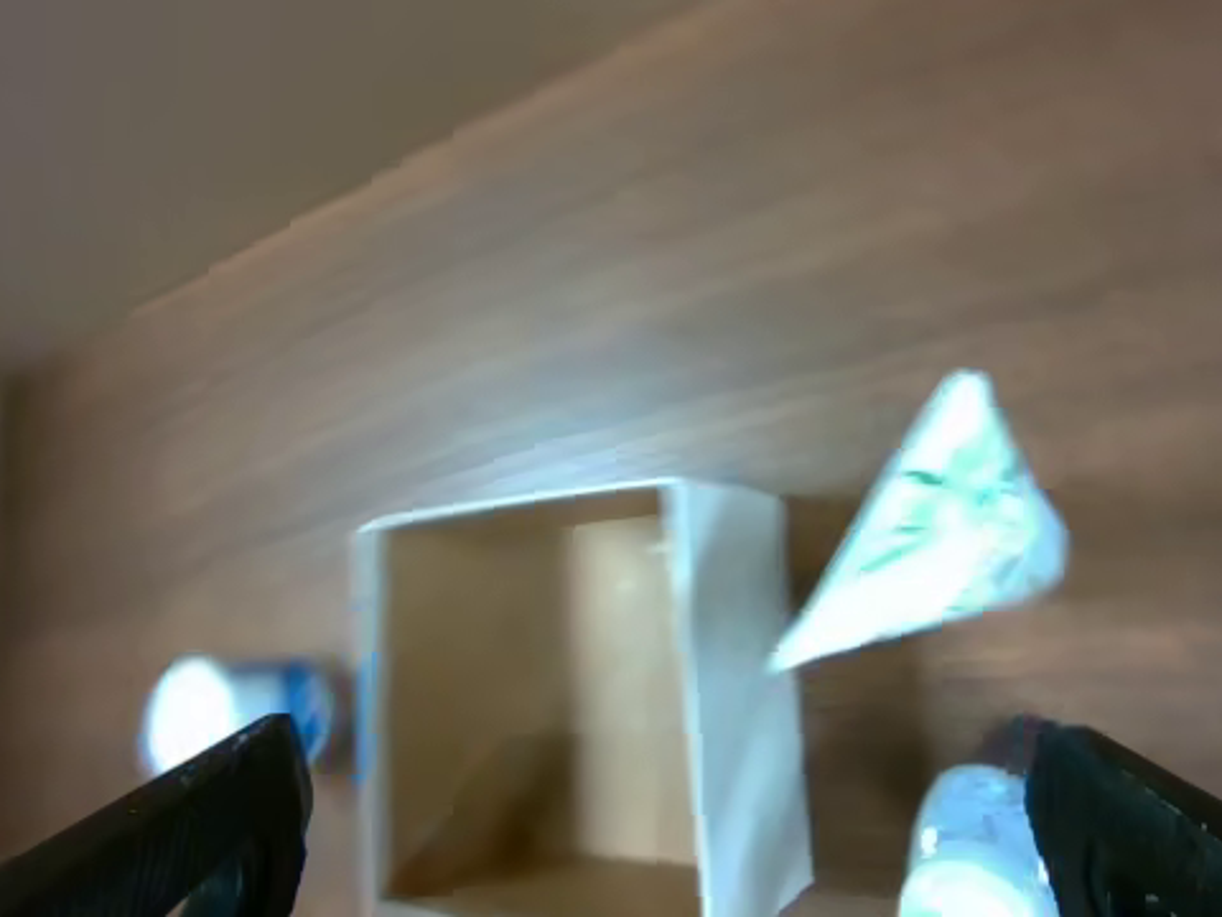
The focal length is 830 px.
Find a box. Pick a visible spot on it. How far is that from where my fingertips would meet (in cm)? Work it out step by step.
Where the fingertips would meet: at (688, 759), depth ≈ 9.5 cm
Box: at (581, 762), depth ≈ 45.5 cm
Forward = object depth − fingertip depth = 45.5 − 9.5 = 36.0 cm
Right of the fingertips ≈ -6.0 cm
Down from the fingertips ≈ 13.5 cm
Distance = √(forward² + right² + down²) = √(36.0² + (-6.0)² + 13.5²) = 38.9 cm
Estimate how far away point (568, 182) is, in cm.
50.7
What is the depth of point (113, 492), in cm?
72.4
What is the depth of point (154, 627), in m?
0.67
